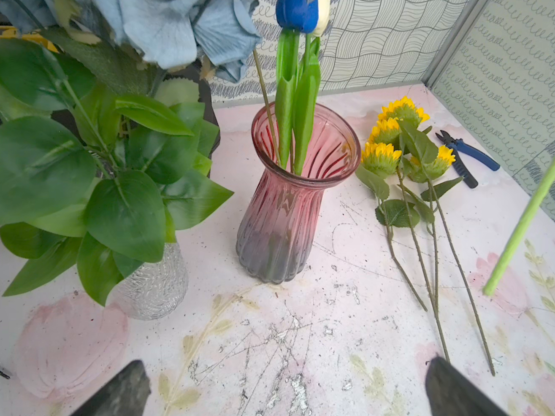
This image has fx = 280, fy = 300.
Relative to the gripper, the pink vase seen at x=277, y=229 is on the left.
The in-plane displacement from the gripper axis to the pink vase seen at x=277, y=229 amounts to 0.4 inches left and 2.6 inches down.
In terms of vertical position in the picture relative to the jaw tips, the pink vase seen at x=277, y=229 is further up.
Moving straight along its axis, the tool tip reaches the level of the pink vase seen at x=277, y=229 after 8.2 inches.
